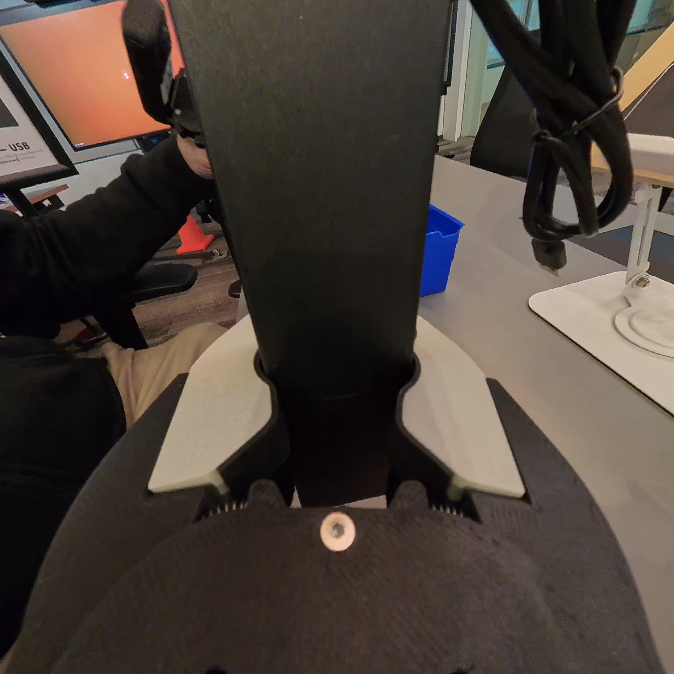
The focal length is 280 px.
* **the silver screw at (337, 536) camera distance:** 5.2cm
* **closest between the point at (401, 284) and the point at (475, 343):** The point at (401, 284)
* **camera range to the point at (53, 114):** 272.5cm
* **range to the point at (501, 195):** 68.6cm
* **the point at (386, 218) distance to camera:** 6.4cm
